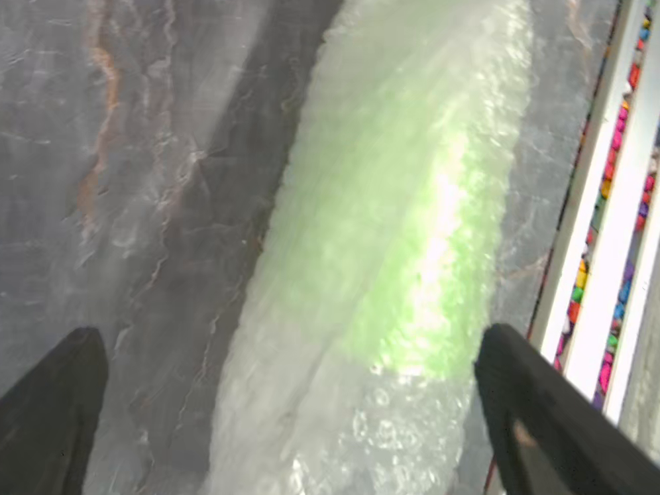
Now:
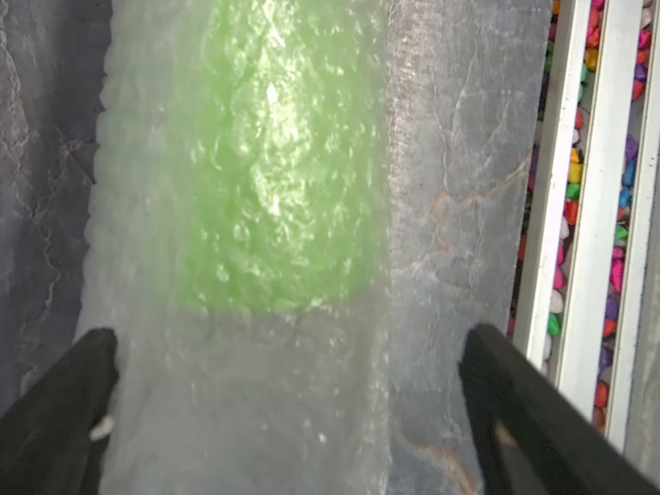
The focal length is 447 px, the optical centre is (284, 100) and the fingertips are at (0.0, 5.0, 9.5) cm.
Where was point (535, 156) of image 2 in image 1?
[550, 257]
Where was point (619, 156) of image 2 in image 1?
[618, 274]
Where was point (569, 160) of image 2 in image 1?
[577, 267]
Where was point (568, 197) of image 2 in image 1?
[572, 298]
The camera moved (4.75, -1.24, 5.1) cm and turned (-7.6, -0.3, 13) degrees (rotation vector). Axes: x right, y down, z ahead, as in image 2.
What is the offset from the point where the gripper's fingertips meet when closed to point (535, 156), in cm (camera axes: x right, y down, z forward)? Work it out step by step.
Same point in image 1: (550, 257)
Lens distortion: small
Without the rotation = (550, 257) rotated by (7.6, 0.3, -13) degrees = (567, 132)
Parallax in x = 567 − 535 = 32 px
Pixels from centre = 567 − 284 = 283 px
Depth = (focal length × move right − pixels from centre × move ahead) ÷ parallax = (447 × 4.75 − 283 × 5.1) ÷ 32 = (2123.25 − 1443.3) ÷ 32 = 679.95 ÷ 32 = 21.2 cm
Right of the camera ≈ 11.9 cm
Down from the camera ≈ 2.5 cm
Offset = (right, down, depth) − fingertips = (11.9, 2.5, 21.2) − (0.0, 5.0, 9.5) = (11.9, -2.5, 11.7) cm
Between the fingers? no
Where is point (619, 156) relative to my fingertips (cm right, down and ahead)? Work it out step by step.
Same point in image 1: (618, 274)
Lens distortion: small, but non-square pixels can throw off triangulation
Depth ≈ 22.3 cm
Right of the camera ≈ 16.7 cm
Down from the camera ≈ 2.6 cm
Offset = (right, down, depth) − fingertips = (16.7, 2.6, 22.3) − (0.0, 5.0, 9.5) = (16.7, -2.4, 12.8) cm
Between the fingers? no
